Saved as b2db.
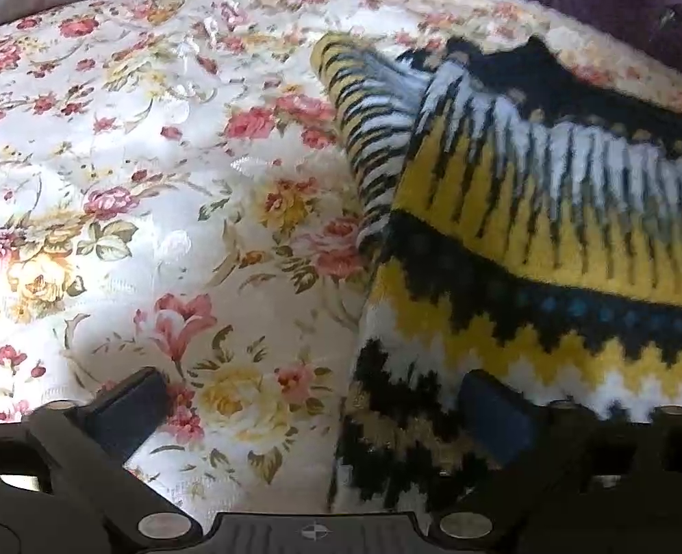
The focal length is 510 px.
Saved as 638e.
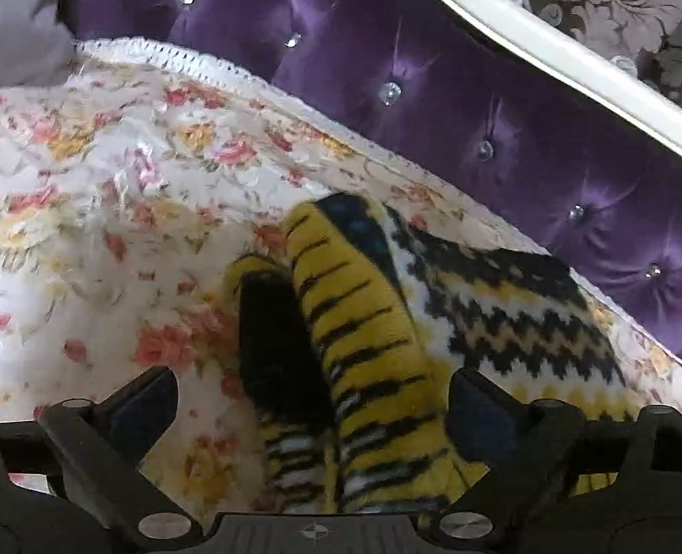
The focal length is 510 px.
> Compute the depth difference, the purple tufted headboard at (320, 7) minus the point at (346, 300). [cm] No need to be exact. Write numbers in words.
twenty centimetres
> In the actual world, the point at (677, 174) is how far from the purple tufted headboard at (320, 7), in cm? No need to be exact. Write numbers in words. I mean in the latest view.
thirty-three centimetres
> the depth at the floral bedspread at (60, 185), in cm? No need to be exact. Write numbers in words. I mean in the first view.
nineteen centimetres
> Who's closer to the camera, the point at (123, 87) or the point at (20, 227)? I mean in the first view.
the point at (20, 227)
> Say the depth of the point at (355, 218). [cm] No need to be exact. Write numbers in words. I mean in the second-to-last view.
nineteen centimetres
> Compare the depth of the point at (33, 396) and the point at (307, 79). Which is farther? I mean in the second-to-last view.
the point at (307, 79)
